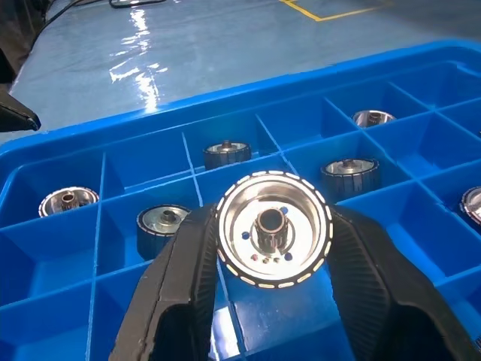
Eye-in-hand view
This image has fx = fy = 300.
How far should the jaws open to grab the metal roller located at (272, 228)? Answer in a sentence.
Edge to edge, the metal roller located at (272, 228) spans 3.3 cm.
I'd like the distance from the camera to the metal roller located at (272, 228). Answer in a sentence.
The metal roller located at (272, 228) has a depth from the camera of 8.7 cm.
